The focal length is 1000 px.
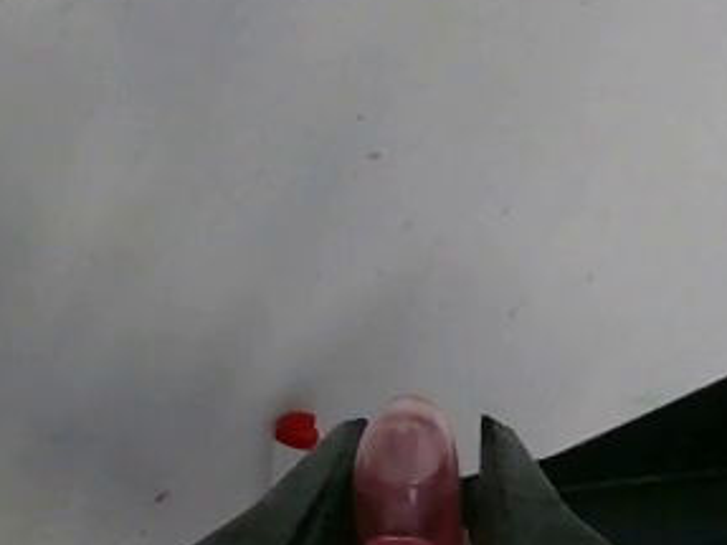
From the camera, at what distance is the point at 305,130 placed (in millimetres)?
261

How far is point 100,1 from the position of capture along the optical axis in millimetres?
227

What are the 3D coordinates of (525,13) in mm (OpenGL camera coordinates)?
(46, 73, -284)

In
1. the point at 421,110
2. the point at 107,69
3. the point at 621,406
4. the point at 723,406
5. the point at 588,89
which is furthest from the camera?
the point at 621,406

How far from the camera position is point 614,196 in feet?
1.067

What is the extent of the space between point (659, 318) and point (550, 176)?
84 mm

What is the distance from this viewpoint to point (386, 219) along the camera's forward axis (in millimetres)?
282

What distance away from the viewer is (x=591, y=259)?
329 millimetres

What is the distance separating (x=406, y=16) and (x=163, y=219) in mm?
82

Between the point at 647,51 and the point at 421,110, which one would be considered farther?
the point at 647,51

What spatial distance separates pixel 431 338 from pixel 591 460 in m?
0.156

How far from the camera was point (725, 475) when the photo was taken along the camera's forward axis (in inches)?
5.39

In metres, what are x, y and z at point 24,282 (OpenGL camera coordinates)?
(-0.078, -0.003, -0.237)

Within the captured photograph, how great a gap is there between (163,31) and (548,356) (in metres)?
0.168

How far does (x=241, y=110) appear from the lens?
0.251m

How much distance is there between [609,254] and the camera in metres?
0.332

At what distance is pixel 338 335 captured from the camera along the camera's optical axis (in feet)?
0.940

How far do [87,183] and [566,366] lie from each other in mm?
175

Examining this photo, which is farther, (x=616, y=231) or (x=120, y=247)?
(x=616, y=231)

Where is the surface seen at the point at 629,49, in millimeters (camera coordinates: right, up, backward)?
(83, 70, -309)

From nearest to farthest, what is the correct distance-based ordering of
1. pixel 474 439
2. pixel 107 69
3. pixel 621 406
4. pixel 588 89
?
pixel 107 69, pixel 588 89, pixel 474 439, pixel 621 406

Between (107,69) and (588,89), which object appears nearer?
(107,69)

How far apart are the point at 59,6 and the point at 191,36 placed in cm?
3.0
